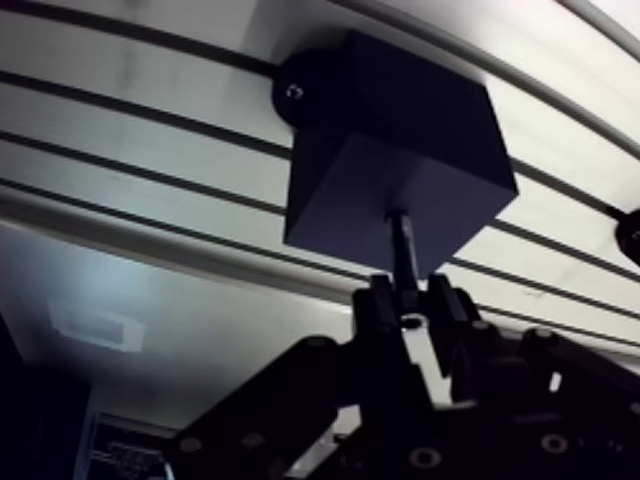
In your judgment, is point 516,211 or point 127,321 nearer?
point 516,211

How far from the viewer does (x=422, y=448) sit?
82 mm

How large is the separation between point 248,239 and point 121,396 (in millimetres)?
440

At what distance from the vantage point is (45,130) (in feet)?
0.836

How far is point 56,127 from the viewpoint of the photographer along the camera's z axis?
9.98 inches

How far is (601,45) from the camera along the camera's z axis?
0.195 m

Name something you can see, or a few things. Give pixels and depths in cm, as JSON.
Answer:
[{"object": "dark cube-shaped block", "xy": [396, 139], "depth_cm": 17.0}, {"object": "round mounting ear", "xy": [293, 93], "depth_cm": 22.2}]

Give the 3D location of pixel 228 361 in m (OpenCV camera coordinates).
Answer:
(-0.096, 0.128, 0.497)

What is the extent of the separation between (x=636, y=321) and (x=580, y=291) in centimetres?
12.3

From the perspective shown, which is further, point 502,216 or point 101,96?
point 502,216

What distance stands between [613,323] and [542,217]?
0.223 meters

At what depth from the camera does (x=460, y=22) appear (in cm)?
19.6

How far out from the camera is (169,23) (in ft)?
0.661

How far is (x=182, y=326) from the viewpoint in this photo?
43.3cm

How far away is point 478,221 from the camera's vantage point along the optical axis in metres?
0.199

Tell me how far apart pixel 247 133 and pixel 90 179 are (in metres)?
0.116

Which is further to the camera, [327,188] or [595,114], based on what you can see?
[595,114]

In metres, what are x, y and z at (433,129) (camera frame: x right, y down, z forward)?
(0.044, -0.043, 0.183)
